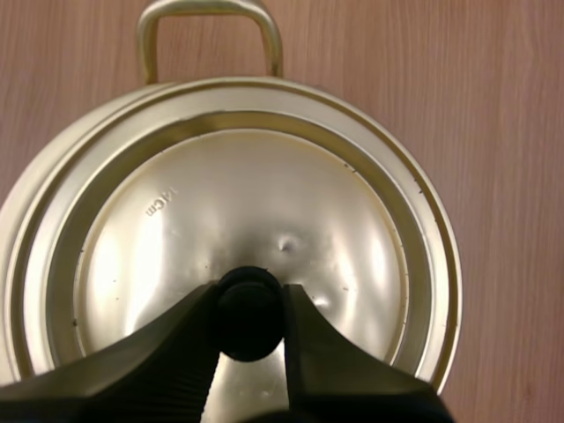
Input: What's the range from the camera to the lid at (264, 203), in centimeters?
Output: Approx. 14.0 centimeters.
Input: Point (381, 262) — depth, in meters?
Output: Approx. 0.142 meters.
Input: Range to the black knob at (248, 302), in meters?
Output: Approx. 0.113 meters.
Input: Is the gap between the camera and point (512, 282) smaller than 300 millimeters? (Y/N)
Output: Y.
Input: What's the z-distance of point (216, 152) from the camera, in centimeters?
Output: Approx. 13.9 centimeters.
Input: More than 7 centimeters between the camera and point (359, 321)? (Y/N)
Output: Y.
